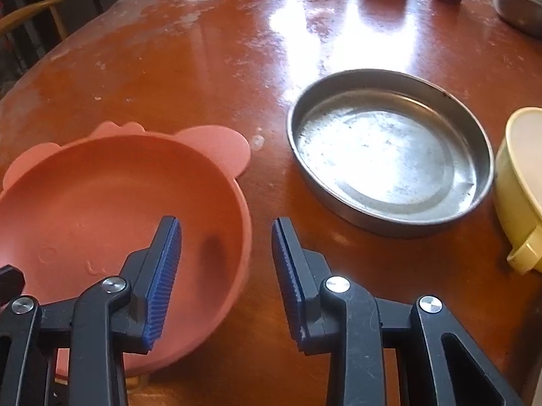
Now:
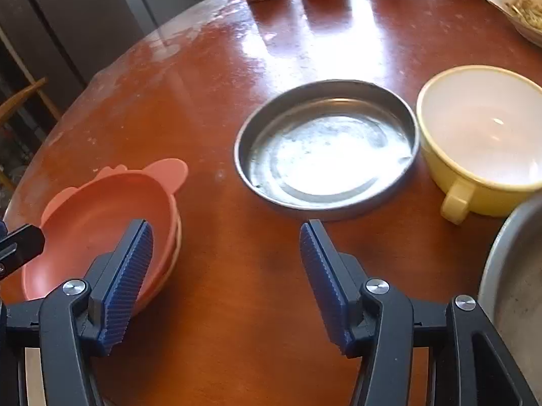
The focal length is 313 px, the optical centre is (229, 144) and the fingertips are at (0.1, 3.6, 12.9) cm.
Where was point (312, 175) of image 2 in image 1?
[368, 174]
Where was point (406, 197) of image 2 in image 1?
[465, 230]
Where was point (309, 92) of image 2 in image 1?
[375, 79]
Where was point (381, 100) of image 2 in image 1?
[450, 113]
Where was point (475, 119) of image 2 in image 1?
[538, 167]
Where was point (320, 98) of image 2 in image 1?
[384, 89]
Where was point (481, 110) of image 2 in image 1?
out of view
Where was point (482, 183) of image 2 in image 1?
out of view
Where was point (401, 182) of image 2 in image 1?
[470, 212]
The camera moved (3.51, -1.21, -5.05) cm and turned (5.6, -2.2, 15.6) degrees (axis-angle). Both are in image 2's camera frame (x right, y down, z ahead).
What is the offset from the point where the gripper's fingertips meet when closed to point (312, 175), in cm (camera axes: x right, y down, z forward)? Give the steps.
Same point in image 1: (368, 174)
Lens distortion: too large to triangulate
Depth ~ 22.2 cm
Right of the camera ~ 6.0 cm
Down from the camera ~ 2.3 cm
Offset = (right, down, depth) - fingertips = (6.0, 2.3, 22.2) - (0.1, 3.6, 12.9) = (5.9, -1.3, 9.3) cm
Between the fingers? no
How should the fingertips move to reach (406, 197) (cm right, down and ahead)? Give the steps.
Same point in image 1: (465, 230)
Lens distortion: too large to triangulate
Depth ~ 17.9 cm
Right of the camera ~ 11.5 cm
Down from the camera ~ 3.5 cm
Offset = (right, down, depth) - fingertips = (11.5, 3.5, 17.9) - (0.1, 3.6, 12.9) = (11.4, -0.1, 5.0) cm
Between the fingers? no
